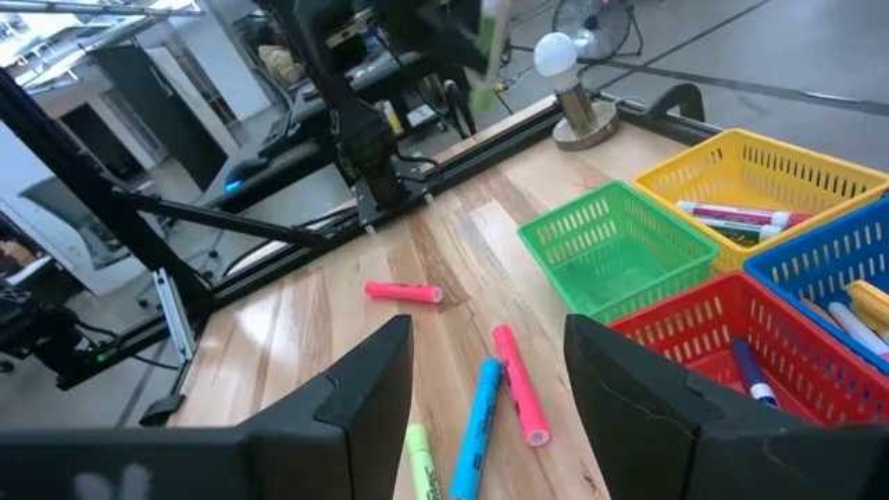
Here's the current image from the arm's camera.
the blue basket at pixel (835, 256) depth from viewpoint (mm) = 298
L/R of the blue basket at pixel (835, 256) w.r.t. gripper = right
wrist-cam TCP alignment to the red basket at pixel (831, 389) (mm; positive means right and down) = [201, 101]
gripper advance needed to reach the red basket at pixel (831, 389) (mm) = 108
fingertips to the blue marker at pixel (470, 459) (mm) = 246
measured fingertip distance to the green basket at pixel (621, 256) (mm) = 366
